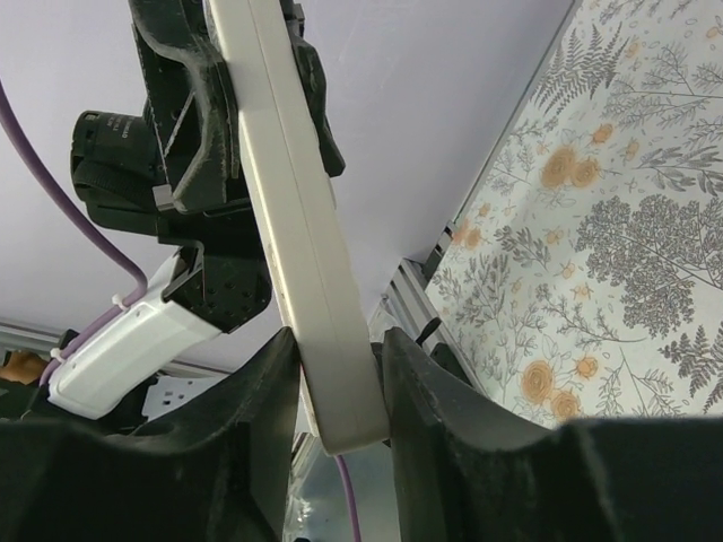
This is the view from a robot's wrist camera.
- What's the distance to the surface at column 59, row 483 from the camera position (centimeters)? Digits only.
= 3
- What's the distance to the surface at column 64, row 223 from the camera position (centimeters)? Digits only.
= 66
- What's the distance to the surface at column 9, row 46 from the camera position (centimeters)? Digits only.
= 55
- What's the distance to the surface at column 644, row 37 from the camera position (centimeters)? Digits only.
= 46
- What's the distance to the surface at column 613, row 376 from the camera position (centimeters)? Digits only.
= 38
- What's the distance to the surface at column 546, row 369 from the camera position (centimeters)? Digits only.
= 45
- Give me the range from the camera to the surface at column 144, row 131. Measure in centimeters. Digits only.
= 28
